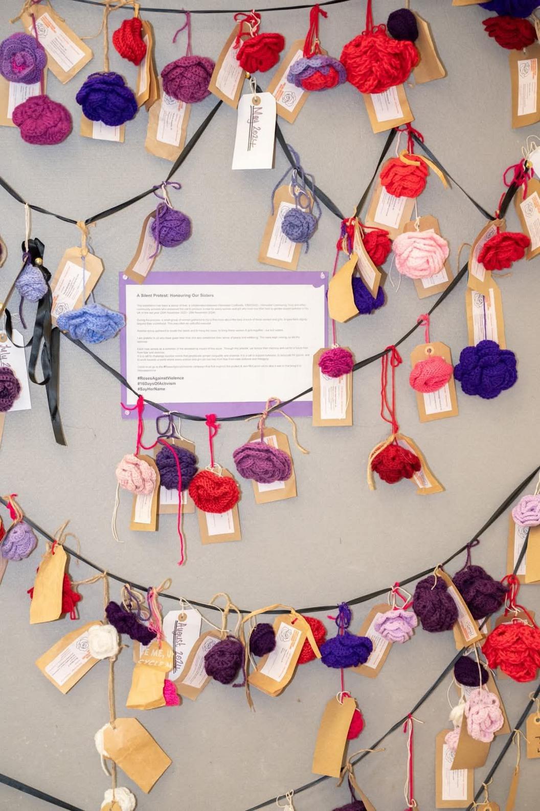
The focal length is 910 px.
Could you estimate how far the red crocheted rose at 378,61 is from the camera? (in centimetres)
127

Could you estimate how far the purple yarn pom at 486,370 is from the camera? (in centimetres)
132

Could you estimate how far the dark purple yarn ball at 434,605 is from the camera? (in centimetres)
132

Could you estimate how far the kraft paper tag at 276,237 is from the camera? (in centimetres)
133

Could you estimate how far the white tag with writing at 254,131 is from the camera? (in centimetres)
131

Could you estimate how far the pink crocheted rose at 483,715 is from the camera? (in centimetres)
134

